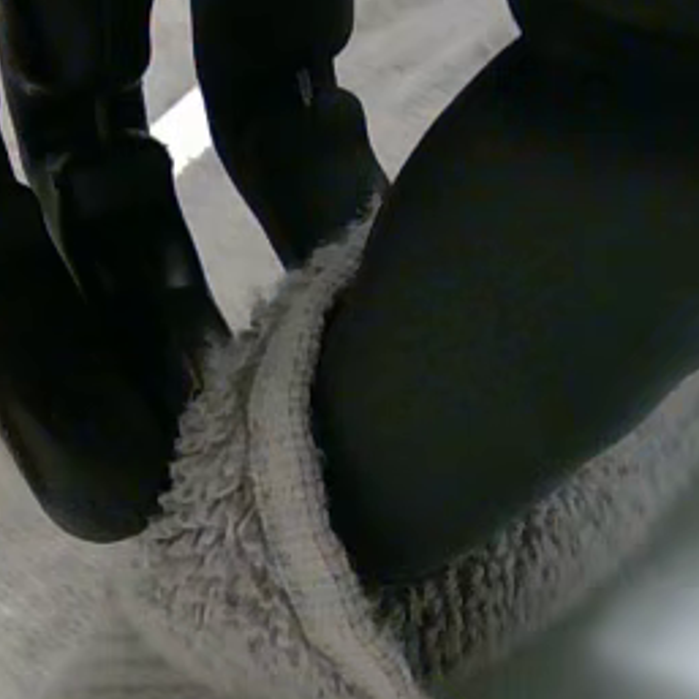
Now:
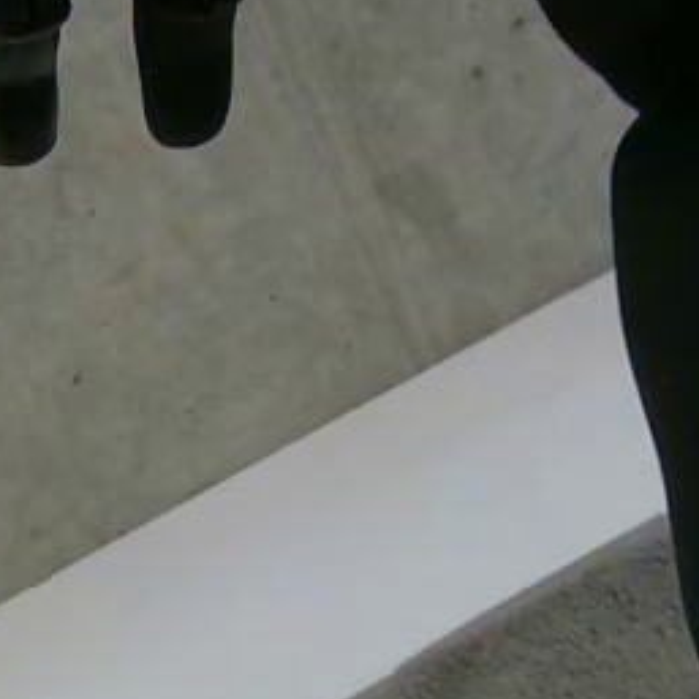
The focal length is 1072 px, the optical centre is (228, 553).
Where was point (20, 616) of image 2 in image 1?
out of view
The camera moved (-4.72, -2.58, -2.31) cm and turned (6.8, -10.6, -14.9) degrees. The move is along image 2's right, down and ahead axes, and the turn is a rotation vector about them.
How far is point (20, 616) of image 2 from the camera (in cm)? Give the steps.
In image 1: out of view, so can't triangulate
Estimated depth ≈ 62.5 cm
